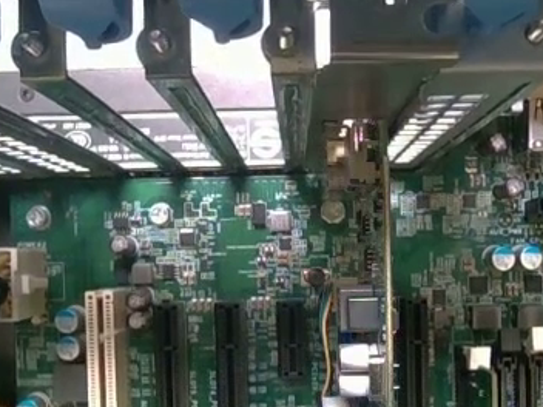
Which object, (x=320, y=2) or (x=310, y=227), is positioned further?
(x=310, y=227)

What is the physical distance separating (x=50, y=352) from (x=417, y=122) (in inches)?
5.77

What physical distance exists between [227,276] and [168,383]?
41 mm

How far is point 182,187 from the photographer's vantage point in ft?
0.69

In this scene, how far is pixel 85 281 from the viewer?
0.21 metres

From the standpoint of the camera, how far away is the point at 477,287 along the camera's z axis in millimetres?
202

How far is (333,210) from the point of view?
20.7 centimetres

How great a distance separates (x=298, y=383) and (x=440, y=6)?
141 mm

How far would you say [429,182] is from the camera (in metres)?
0.21

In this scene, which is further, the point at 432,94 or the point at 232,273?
the point at 232,273

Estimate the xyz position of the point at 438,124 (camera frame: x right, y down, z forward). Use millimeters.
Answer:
(38, -18, 139)

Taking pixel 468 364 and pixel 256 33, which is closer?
pixel 256 33

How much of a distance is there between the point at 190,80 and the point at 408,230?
120 mm

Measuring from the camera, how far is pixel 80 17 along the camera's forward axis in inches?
3.66

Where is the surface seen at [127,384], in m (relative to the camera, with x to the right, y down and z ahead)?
(-0.049, 0.061, 0.202)

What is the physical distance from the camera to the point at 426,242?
20.5 centimetres

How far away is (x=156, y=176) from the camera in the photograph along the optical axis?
0.21 meters

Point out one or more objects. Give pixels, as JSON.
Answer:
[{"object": "graphics card", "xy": [354, 406]}]
